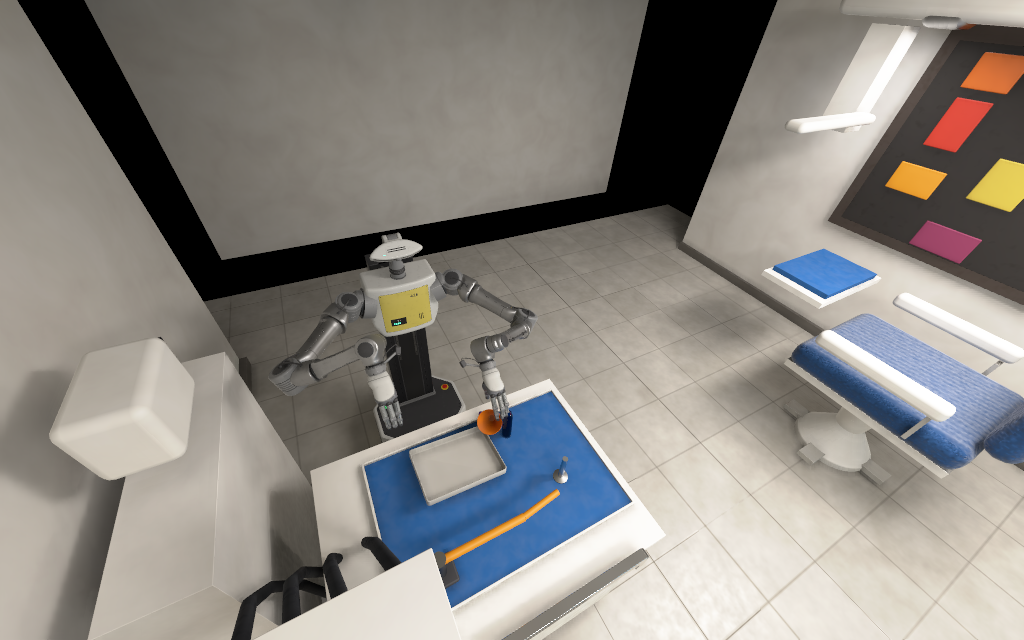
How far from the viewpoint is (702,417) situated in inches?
107.76

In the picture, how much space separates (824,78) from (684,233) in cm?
209.4

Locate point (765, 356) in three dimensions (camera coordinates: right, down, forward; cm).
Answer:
(218.1, 31.4, 325.0)

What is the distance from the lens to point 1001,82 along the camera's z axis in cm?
219.3

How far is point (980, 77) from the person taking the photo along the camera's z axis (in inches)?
88.73

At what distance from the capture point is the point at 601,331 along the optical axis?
3.379m

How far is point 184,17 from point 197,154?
3.260 ft

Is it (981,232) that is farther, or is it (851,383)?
(981,232)

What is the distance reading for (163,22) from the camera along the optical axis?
2762 millimetres

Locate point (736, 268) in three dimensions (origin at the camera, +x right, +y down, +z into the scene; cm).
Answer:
(239.1, -54.9, 402.4)

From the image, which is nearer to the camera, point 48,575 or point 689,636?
point 48,575

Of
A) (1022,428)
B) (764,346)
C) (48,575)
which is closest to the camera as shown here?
(48,575)

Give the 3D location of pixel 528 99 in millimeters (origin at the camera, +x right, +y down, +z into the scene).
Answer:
(190, -2544, 4358)

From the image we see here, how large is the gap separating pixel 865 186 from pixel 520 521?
11.632 ft

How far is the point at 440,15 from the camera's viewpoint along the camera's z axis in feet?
11.478

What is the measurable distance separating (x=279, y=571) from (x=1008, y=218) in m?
4.255

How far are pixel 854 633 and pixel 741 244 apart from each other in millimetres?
3177

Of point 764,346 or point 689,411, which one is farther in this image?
point 764,346

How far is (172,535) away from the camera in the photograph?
97.7cm

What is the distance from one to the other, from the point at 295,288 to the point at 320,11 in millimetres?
2346

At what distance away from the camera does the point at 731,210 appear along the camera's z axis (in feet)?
12.800

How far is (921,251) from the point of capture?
268.9 centimetres

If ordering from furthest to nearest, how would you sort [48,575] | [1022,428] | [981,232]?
[981,232] > [1022,428] > [48,575]
